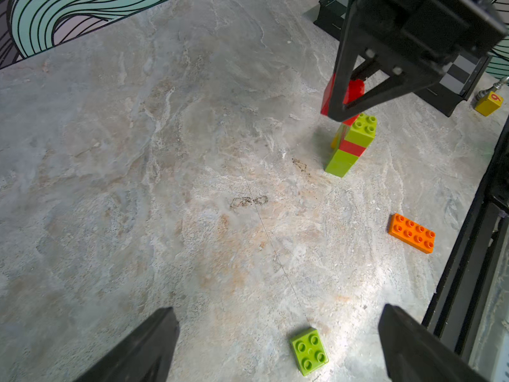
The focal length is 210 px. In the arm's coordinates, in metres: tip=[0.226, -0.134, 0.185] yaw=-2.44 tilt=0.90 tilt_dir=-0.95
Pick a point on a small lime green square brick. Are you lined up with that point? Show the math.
Small lime green square brick: at (311, 357)
Where the gripper would land, going straight down: (261, 304)
Error right in the picture ≈ 0.058 m
Error up in the picture ≈ -0.050 m
Picture right, in the arm's axes = (cos(yaw), sin(yaw)) = (cos(-2.44), sin(-2.44)) = (-0.764, -0.645)
Picture up, in the arm's axes = (-sin(yaw), cos(yaw)) = (0.645, -0.764)
Move = error right × picture right + error up × picture up = 0.058 × (-0.764, -0.645) + (-0.050) × (0.645, -0.764) = (-0.077, 0.001) m
Goal = tip + move = (0.226, -0.134) + (-0.077, 0.001) = (0.149, -0.133) m
Length of the move = √((-0.077)² + 0.001²) = 0.077 m
Lined up (within 0.02 m)? 0.077 ≥ 0.02, so no
